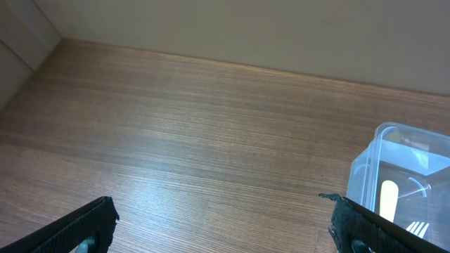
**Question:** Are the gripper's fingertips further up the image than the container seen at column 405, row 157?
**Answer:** No.

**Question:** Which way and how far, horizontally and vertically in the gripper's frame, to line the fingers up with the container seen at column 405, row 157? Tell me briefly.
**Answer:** It's 25.9 cm to the right and 10.9 cm down.

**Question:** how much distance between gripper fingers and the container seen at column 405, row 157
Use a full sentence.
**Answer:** The distance from the fingertips to the container seen at column 405, row 157 is 34.6 cm.

